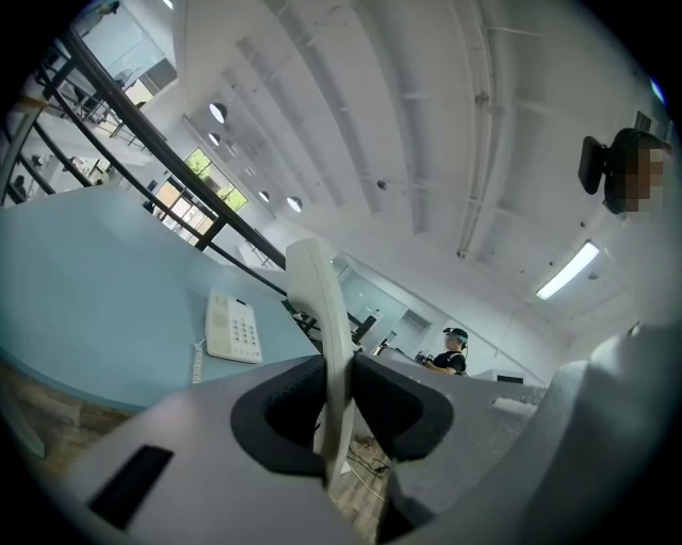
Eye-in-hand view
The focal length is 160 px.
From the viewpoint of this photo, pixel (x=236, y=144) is 15 feet away.
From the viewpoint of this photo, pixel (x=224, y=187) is 18 feet away.
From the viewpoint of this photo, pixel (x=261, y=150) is 16 feet away.
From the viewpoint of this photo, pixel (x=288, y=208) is 23 feet away.
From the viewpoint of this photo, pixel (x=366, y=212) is 16 feet away.
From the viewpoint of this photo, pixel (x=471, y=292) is 9 feet away.
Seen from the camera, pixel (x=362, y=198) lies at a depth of 15 feet.
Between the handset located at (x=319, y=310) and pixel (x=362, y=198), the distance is 17 feet.
